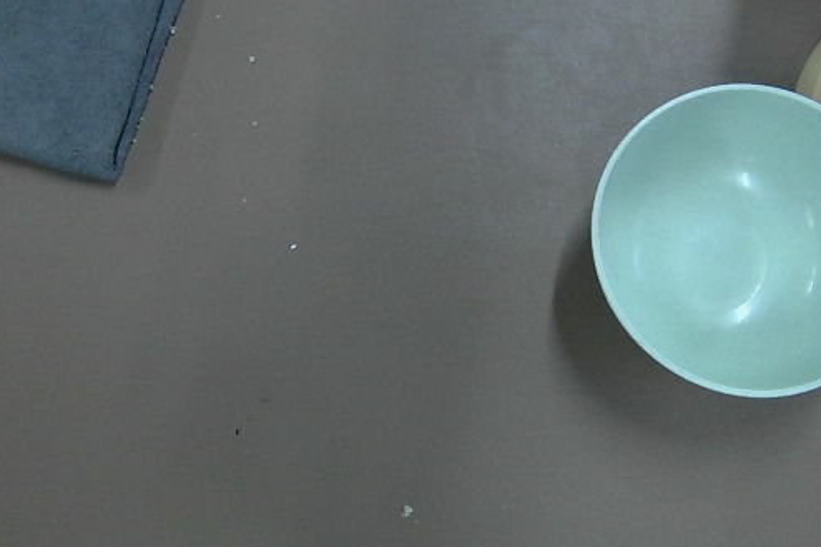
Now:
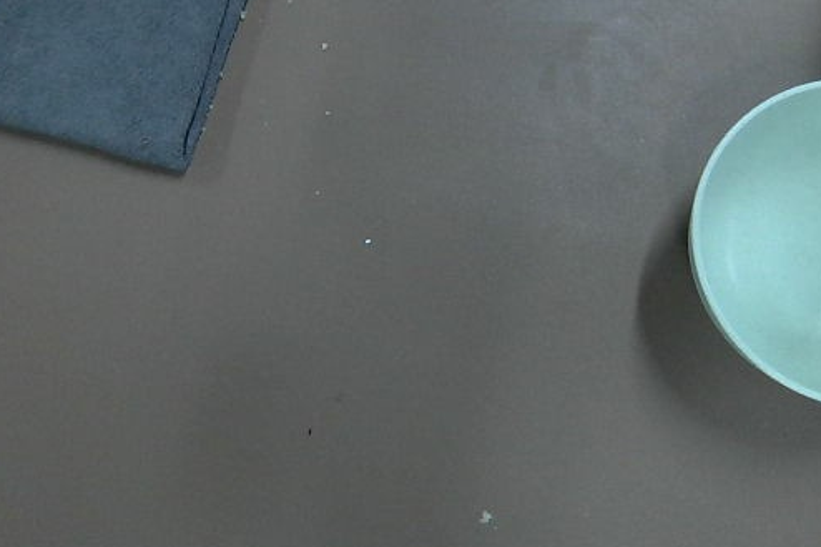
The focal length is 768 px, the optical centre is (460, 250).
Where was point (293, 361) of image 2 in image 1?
[220, 363]
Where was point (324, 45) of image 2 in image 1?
[252, 58]
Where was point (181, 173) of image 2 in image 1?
[112, 183]
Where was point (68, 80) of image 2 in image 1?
[1, 94]
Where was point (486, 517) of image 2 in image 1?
[407, 512]
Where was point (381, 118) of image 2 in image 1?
[306, 128]
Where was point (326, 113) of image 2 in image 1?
[253, 124]
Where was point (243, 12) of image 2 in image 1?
[173, 27]
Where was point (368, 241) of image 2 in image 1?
[293, 247]
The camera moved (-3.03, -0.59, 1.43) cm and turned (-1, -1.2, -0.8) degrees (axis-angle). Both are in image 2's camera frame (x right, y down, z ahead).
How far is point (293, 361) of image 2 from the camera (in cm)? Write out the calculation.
Same point in image 1: (220, 363)
Lens distortion: small
With the camera's turn undone = (220, 363) rotated by (1, 1.2, 0.8) degrees = (237, 345)
Disparity in x = 237 - 293 = -56 px
Pixels from centre = 237 - 460 = -223 px
Depth = (focal length * move right - pixels from centre * move ahead) / disparity = (768 * (-3.03) - (-223) * 1.43) / (-56) = (-2327.04 - (-318.89)) / (-56) = -2008.15 / (-56) = 35.9 cm
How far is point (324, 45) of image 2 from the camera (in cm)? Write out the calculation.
Same point in image 1: (252, 58)
Lens distortion: small
With the camera's turn undone = (252, 58) rotated by (1, 1.2, 0.8) degrees = (271, 42)
Disparity in x = 271 - 324 = -53 px
Pixels from centre = 271 - 460 = -189 px
Depth = (focal length * move right - pixels from centre * move ahead) / disparity = (768 * (-3.03) - (-189) * 1.43) / (-53) = (-2327.04 - (-270.27)) / (-53) = -2056.77 / (-53) = 38.8 cm
